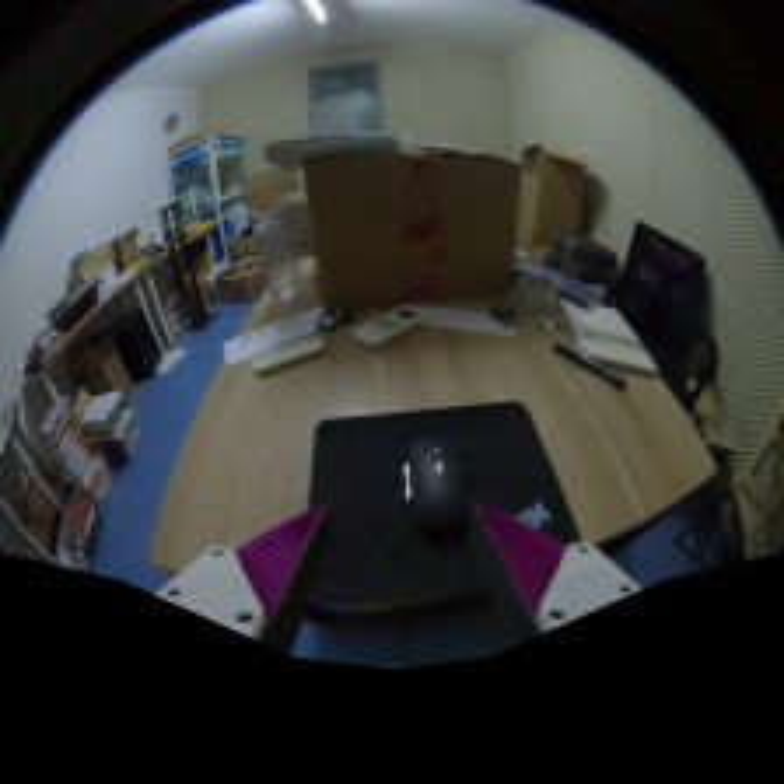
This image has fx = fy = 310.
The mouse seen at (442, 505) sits 9.4 inches from the camera.
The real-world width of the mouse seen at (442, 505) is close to 1.9 inches.
